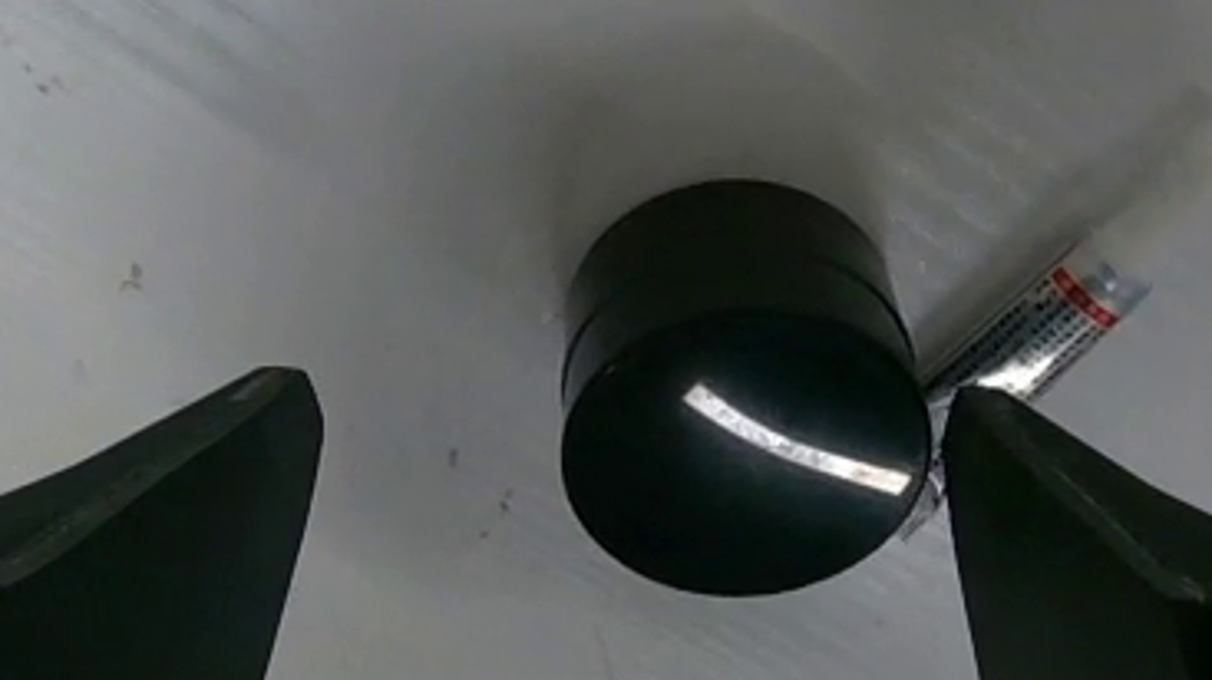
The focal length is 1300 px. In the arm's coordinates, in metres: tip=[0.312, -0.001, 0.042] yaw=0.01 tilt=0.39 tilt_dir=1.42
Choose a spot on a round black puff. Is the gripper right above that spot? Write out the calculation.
Round black puff: at (741, 397)
Spot straight below the gripper: (621, 404)
Gap right in the image ~ 0.013 m
Gap up in the image ~ 0.001 m
Image right, in the arm's axes = (cos(yaw), sin(yaw)) = (cos(0.01), sin(0.01)) = (1.000, 0.010)
Image up, in the arm's axes = (-sin(yaw), cos(yaw)) = (-0.010, 1.000)
Move = gap right * image right + gap up * image up = 0.013 * (1.000, 0.010) + 0.001 * (-0.010, 1.000) = (0.013, 0.001) m
Goal = tip + move = (0.312, -0.001) + (0.013, 0.001) = (0.325, 0.000) m
Distance to move = sqrt(0.013**2 + 0.001**2) = 0.013 m
Lined up (within 0.02 m)? 0.013 < 0.02, so yes
